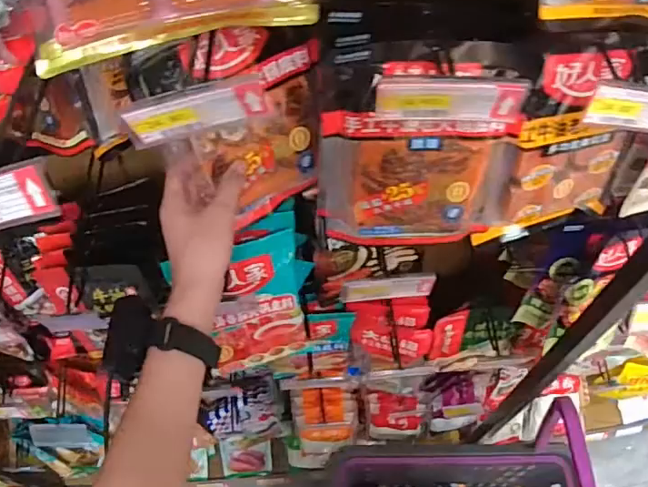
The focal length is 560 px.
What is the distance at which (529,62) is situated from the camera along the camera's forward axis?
42.1 centimetres

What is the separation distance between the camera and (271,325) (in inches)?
30.14

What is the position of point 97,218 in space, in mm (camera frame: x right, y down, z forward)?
(-301, -40, 699)

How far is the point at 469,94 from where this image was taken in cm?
36.6

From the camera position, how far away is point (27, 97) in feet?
2.03

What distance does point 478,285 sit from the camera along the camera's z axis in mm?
953

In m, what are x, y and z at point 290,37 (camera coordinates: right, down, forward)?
(-0.036, -0.186, 0.484)

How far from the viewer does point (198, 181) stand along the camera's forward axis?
1.753ft

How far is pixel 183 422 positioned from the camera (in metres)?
0.42

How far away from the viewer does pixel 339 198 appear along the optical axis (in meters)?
0.55

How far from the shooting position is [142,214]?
692 mm
